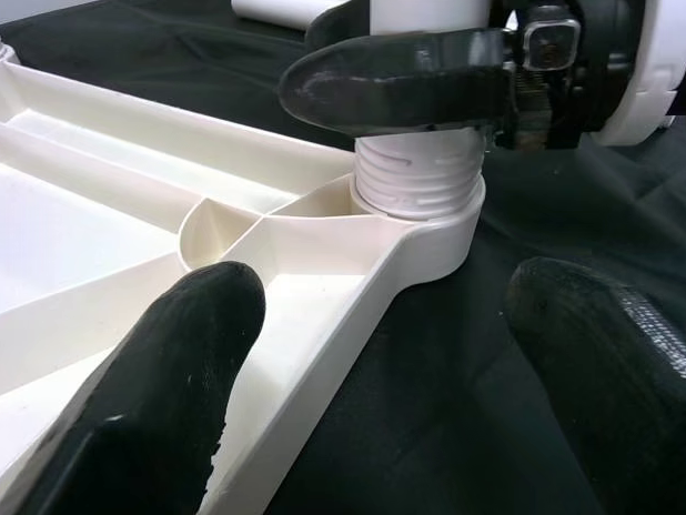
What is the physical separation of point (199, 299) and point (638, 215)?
221mm

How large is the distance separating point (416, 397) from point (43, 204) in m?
0.213

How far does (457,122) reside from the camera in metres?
0.122

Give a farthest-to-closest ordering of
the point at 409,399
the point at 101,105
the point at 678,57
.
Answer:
1. the point at 101,105
2. the point at 409,399
3. the point at 678,57

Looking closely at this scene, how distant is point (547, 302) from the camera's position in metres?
0.082

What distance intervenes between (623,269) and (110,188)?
0.787ft

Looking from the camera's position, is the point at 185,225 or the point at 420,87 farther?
the point at 185,225

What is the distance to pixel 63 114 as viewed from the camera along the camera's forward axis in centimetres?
29.4

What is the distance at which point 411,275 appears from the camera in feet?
0.599

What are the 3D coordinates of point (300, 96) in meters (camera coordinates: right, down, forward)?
(-0.012, -0.044, 0.124)

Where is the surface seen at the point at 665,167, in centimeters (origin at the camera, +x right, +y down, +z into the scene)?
(17.7, -5.0, 24.4)

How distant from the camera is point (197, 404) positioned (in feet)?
0.221

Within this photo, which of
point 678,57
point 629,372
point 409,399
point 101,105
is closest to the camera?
point 629,372

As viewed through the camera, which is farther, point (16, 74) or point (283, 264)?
point (16, 74)

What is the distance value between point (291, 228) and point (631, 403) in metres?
0.133

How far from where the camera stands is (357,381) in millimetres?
160

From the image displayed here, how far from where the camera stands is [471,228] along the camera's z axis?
7.15 inches

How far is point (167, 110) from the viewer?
0.240 metres

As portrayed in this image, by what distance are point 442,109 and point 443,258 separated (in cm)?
7.6

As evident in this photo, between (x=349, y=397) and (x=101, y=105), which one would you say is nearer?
(x=349, y=397)

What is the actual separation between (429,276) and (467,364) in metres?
0.040

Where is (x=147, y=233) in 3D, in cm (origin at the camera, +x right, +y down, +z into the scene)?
(-9.3, -1.1, 21.3)

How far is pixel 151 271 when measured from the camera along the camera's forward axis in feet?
0.526
